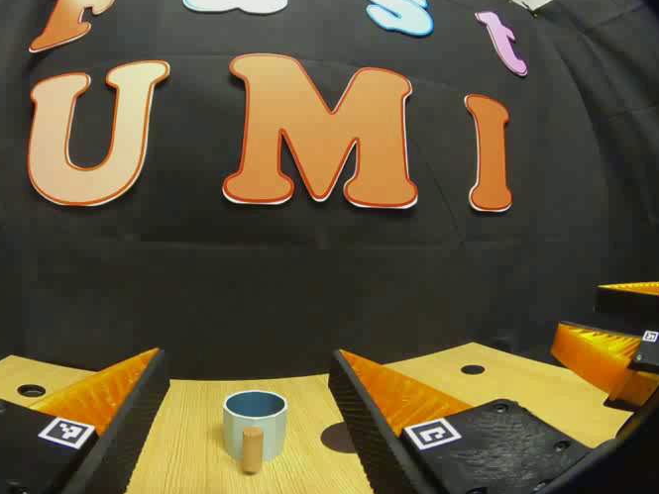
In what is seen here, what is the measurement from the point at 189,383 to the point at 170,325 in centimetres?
13.6

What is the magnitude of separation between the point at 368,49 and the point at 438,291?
54.8cm

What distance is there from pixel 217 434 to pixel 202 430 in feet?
0.074

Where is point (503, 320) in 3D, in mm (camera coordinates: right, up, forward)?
(450, -212, 694)

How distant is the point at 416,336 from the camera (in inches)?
24.48

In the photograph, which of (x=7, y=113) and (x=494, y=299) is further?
(x=494, y=299)

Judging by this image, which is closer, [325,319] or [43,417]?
[43,417]

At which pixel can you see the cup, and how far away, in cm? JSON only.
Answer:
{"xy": [255, 423], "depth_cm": 28.4}

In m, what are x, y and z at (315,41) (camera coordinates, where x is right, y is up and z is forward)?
(0.002, 0.421, 0.468)

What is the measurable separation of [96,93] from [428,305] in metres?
0.769

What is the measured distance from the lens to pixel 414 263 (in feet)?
1.915

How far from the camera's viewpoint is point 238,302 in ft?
1.615

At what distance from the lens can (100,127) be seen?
38.2 cm

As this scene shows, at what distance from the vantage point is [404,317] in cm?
60.1

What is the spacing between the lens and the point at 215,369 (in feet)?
1.652

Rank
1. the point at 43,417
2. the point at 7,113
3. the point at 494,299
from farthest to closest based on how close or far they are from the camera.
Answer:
1. the point at 494,299
2. the point at 7,113
3. the point at 43,417

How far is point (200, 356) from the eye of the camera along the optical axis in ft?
1.611

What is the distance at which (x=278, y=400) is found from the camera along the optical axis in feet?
1.095
